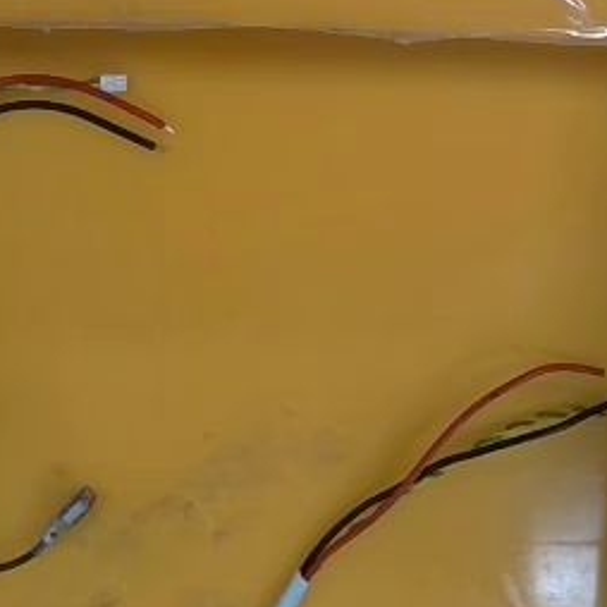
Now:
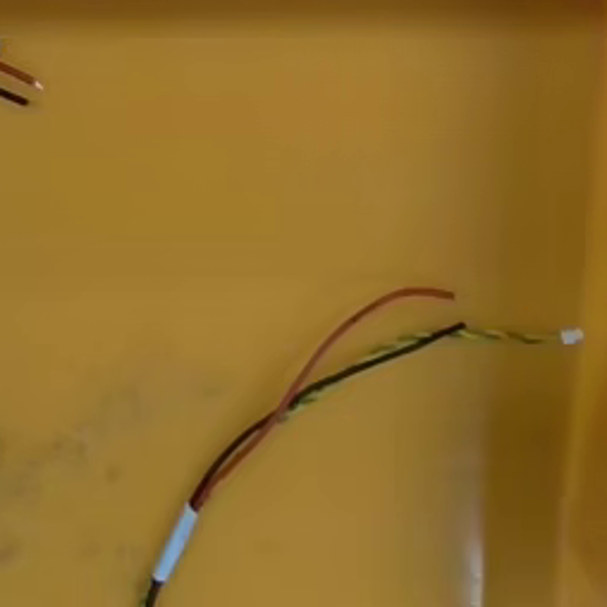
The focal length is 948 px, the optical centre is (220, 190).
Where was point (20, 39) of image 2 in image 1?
[152, 78]
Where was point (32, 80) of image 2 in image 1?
[162, 123]
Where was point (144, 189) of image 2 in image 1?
[276, 244]
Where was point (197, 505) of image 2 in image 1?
[308, 574]
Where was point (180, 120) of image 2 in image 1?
[320, 172]
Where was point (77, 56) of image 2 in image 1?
[213, 98]
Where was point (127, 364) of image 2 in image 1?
[245, 425]
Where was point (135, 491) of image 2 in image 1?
[244, 554]
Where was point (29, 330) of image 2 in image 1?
[144, 385]
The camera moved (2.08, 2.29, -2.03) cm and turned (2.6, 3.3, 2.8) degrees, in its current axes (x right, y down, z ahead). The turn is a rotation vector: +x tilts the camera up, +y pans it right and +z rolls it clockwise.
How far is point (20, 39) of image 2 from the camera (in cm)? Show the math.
In image 1: (152, 78)
Lens distortion: small
Corrected for the turn = (152, 78) rotated by (-2.6, -3.3, -2.8) degrees = (93, 126)
Shift in y = 126 - 39 = 87 px
Pixels from centre = 126 - 190 = -64 px
Depth = (focal length · move down - pixels from centre · move ahead) / shift = (948 · 2.29 - (-64) · (-2.03)) / 87 = (2170.92 - 129.92) / 87 = 2041 / 87 = 23.5 cm
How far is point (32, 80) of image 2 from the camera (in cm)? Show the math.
In image 1: (162, 123)
Lens distortion: small
Corrected for the turn = (162, 123) rotated by (-2.6, -3.3, -2.8) degrees = (105, 170)
Shift in y = 170 - 80 = 90 px
Pixels from centre = 170 - 190 = -20 px
Depth = (focal length · move down - pixels from centre · move ahead) / shift = (948 · 2.29 - (-20) · (-2.03)) / 90 = (2170.92 - 40.6) / 90 = 2130.32 / 90 = 23.7 cm
